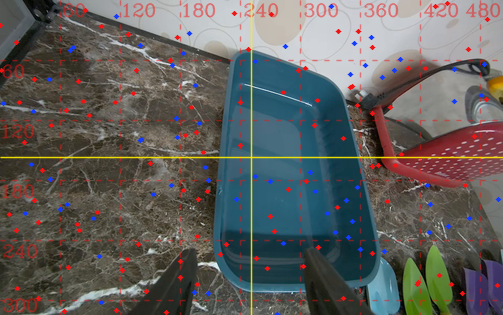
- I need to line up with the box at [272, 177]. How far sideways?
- Right 42 millimetres
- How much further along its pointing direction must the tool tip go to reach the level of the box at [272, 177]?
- 209 millimetres
